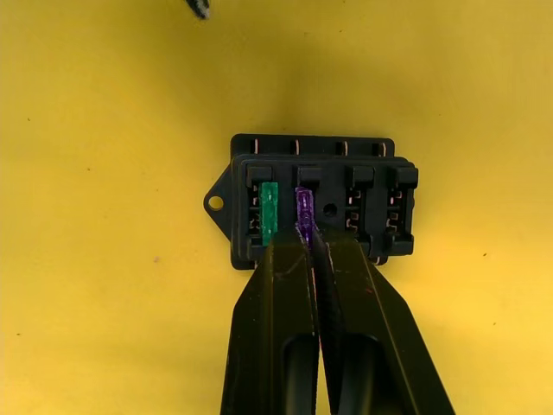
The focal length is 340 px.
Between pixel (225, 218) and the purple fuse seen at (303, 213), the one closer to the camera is the purple fuse seen at (303, 213).
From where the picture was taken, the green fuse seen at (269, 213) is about 110 mm away.
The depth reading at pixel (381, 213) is 121 mm.
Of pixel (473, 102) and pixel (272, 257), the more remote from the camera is pixel (473, 102).
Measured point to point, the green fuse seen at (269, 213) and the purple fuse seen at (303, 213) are 11 mm apart.
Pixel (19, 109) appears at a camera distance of 127 mm.
